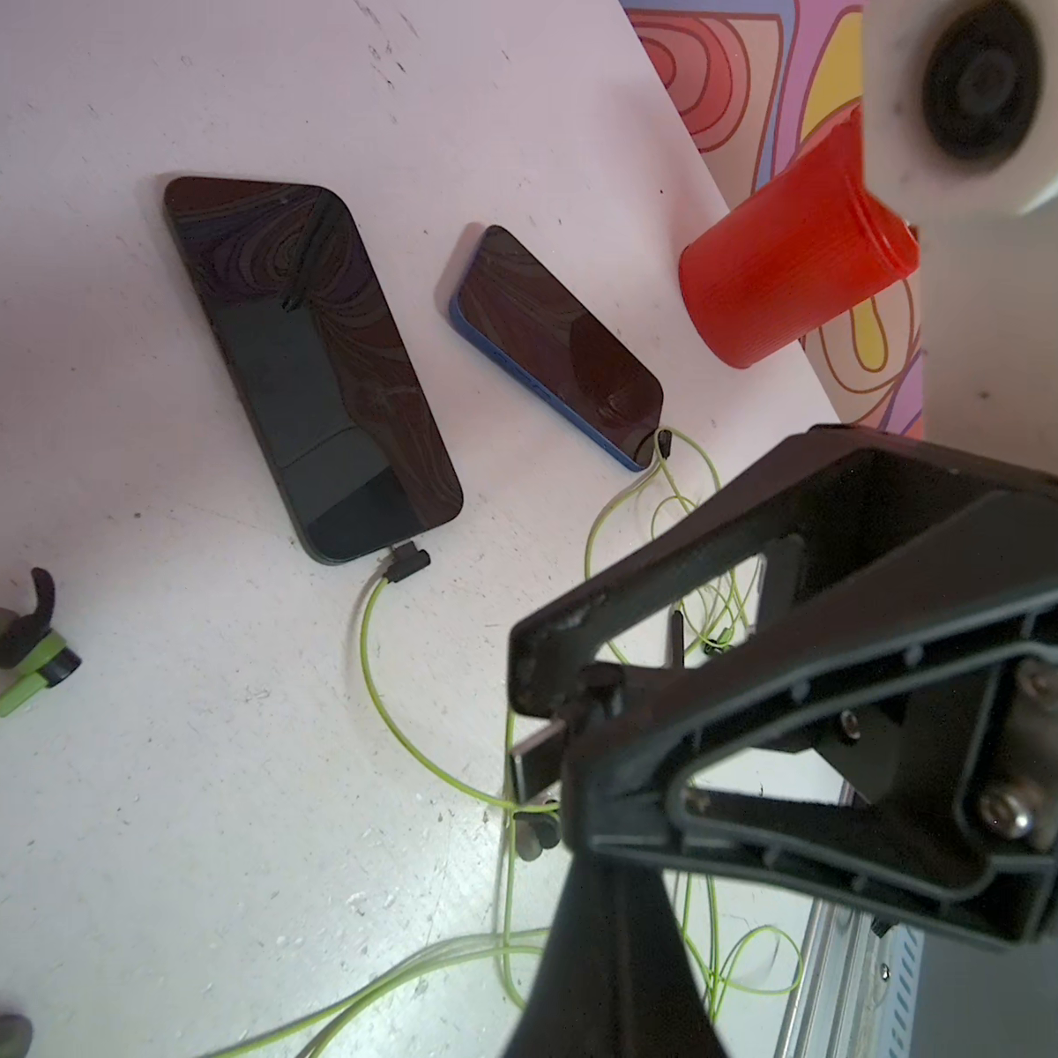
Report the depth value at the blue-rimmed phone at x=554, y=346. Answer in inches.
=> 13.1
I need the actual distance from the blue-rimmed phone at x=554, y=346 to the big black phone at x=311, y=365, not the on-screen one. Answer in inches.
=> 5.3
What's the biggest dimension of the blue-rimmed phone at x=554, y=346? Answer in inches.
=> 5.7
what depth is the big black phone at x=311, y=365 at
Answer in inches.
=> 9.4
